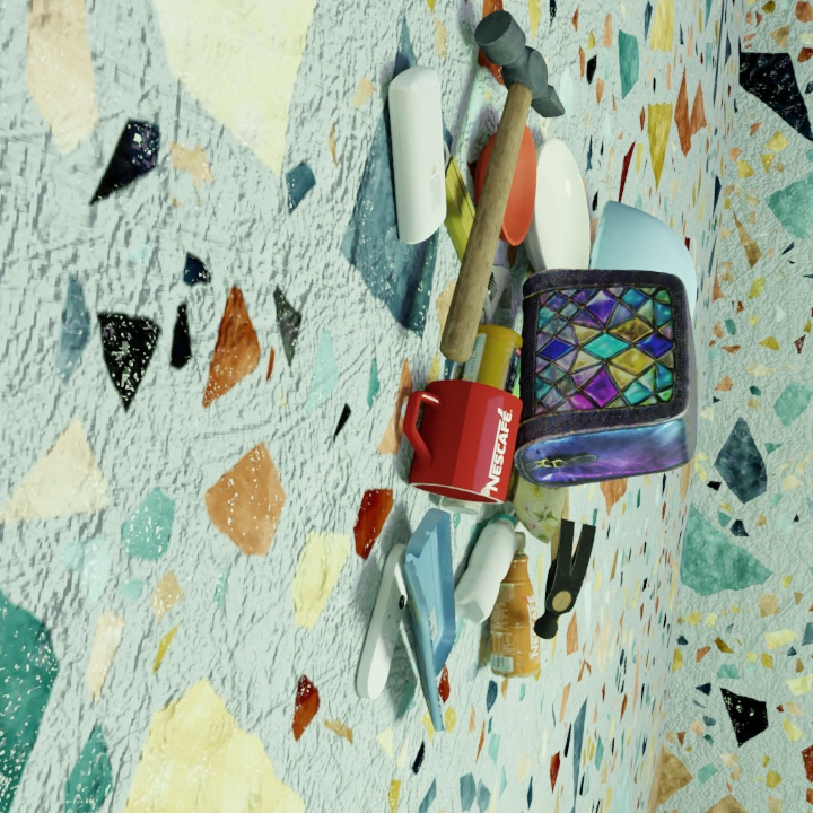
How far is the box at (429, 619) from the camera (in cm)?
95.2
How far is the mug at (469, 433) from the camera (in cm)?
93.6
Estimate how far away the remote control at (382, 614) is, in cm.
91.0
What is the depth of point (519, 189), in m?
1.024
